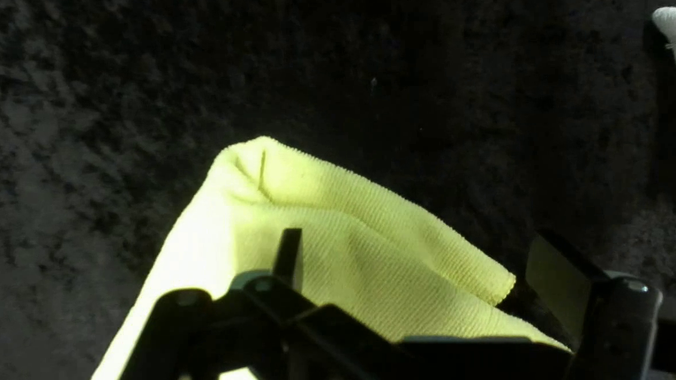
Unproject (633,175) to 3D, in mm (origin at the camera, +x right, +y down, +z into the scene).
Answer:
(135, -7, 194)

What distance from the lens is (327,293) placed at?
16.9cm

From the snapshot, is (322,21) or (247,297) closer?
(247,297)

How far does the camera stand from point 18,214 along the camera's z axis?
19.6 cm

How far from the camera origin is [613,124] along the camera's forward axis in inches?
7.61

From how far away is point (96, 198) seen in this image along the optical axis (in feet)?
0.644

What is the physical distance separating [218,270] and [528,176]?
143 millimetres

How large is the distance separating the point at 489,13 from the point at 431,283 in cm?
12.4

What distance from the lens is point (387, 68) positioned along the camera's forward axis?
0.194 m

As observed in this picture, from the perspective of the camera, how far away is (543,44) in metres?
0.192

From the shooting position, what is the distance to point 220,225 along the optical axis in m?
0.177

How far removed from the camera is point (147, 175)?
19.6 cm

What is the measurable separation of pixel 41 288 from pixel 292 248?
0.139 metres

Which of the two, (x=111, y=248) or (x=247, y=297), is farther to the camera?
(x=111, y=248)

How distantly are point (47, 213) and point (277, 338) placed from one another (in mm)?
156

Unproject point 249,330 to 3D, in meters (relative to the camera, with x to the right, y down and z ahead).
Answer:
(-0.023, 0.037, 0.112)

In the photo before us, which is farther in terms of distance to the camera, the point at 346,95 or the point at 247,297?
the point at 346,95

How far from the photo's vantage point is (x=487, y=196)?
195mm

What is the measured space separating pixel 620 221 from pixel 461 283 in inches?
3.24

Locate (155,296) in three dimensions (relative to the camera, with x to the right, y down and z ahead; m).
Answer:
(-0.077, 0.045, 0.180)

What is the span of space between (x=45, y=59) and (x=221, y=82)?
3.22 inches
